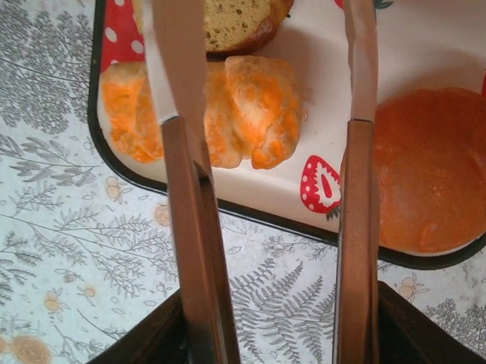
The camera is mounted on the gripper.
(1) Of the croissant and the round bun, how many sit further right in the photo than the round bun: one or none?
Solution: None
(2) If the arm picks up the croissant and sets it down on the round bun, is its sideways motion in the image leftward?
Solution: No
